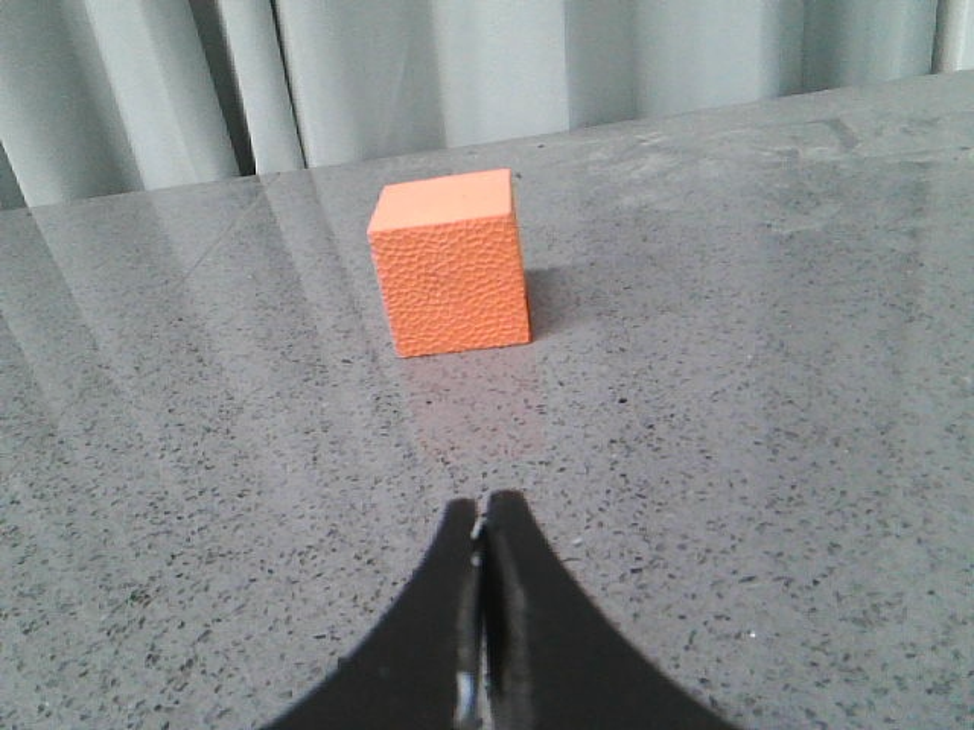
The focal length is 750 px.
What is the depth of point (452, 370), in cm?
31.3
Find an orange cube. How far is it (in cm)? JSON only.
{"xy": [449, 265], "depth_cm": 30.5}
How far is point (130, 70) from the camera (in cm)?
62.0
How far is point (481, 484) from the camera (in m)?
0.24
